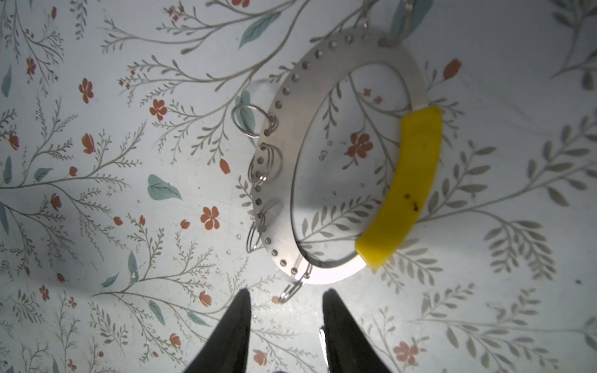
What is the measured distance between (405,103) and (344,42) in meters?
0.043

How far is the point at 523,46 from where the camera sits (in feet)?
0.291

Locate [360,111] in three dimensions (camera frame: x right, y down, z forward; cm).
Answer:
(3.9, -3.5, 11.1)

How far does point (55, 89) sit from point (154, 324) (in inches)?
8.11

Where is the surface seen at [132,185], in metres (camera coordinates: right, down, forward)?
(-0.123, 0.002, 0.166)

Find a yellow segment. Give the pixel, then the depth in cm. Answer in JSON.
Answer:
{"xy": [410, 180], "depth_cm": 10.4}

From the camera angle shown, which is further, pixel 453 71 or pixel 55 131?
pixel 55 131

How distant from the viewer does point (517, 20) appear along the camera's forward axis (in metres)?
0.088

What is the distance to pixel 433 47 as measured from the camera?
0.098 meters

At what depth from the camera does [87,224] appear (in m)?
0.189

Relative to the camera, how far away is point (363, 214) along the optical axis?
0.117m

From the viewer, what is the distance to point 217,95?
5.28 inches

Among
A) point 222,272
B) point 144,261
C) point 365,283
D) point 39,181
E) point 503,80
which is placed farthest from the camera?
point 39,181

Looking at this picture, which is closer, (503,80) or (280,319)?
(503,80)

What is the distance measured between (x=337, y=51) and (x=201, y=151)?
10.1 centimetres

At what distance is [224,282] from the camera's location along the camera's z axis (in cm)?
15.1

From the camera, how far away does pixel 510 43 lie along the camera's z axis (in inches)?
3.54

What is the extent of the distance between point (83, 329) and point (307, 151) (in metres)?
0.283
